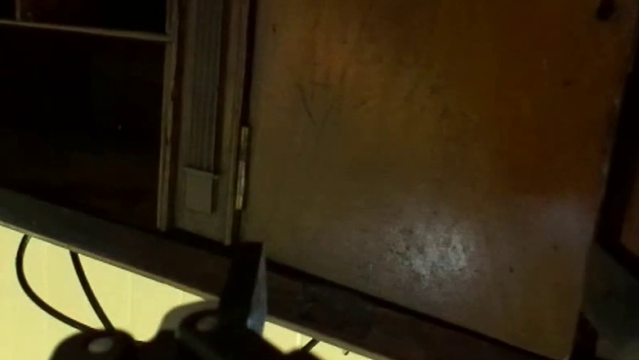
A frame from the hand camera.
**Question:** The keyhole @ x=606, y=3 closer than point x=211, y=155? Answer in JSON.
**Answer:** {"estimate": true}

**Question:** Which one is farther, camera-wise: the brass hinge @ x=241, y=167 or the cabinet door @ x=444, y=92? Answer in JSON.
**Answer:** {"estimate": "brass hinge"}

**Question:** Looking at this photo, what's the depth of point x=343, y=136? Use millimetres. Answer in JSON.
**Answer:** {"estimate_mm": 240}

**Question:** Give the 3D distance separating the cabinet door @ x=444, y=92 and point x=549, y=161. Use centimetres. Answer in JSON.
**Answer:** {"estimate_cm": 4.3}

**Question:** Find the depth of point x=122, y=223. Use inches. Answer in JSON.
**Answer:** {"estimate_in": 12.2}

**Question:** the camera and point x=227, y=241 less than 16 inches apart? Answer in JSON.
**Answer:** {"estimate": true}

